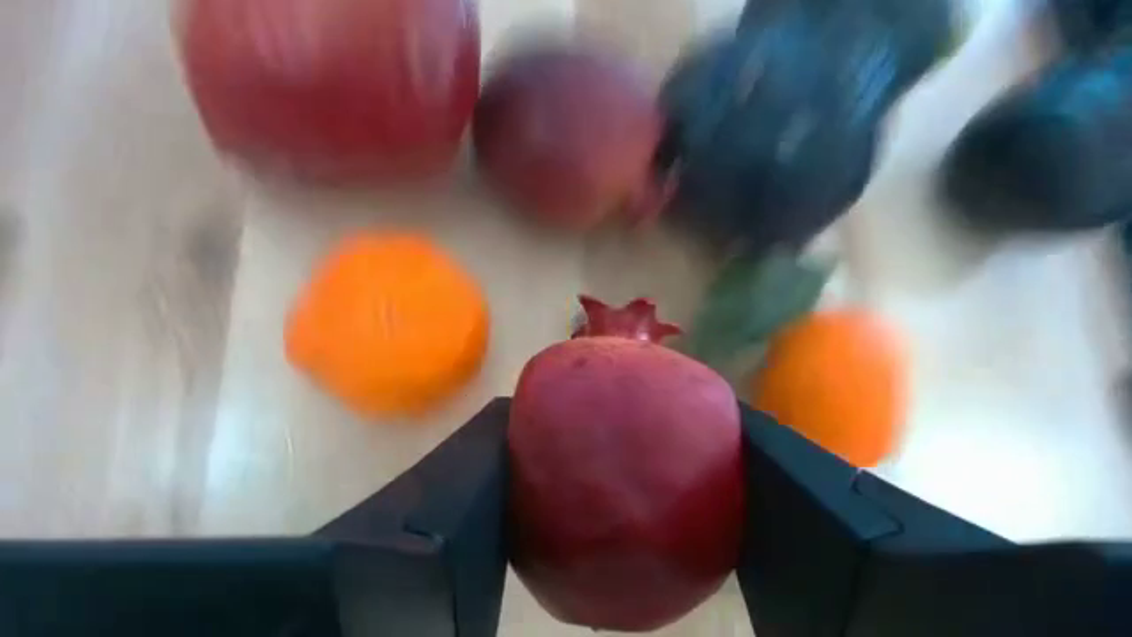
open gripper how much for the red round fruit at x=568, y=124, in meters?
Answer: A gripper closing on the red round fruit at x=568, y=124 needs an opening of about 0.049 meters.
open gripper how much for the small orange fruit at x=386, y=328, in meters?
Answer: A gripper closing on the small orange fruit at x=386, y=328 needs an opening of about 0.041 meters.
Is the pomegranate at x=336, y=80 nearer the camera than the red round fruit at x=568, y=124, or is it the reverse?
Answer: Of the pomegranate at x=336, y=80 and the red round fruit at x=568, y=124, nearest the camera position is the pomegranate.
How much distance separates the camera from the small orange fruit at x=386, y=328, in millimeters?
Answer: In camera coordinates, the small orange fruit at x=386, y=328 has a depth of 123 millimeters.
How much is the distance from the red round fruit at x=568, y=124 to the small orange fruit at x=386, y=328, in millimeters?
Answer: A string stretched from the red round fruit at x=568, y=124 to the small orange fruit at x=386, y=328 would measure 66 millimeters.
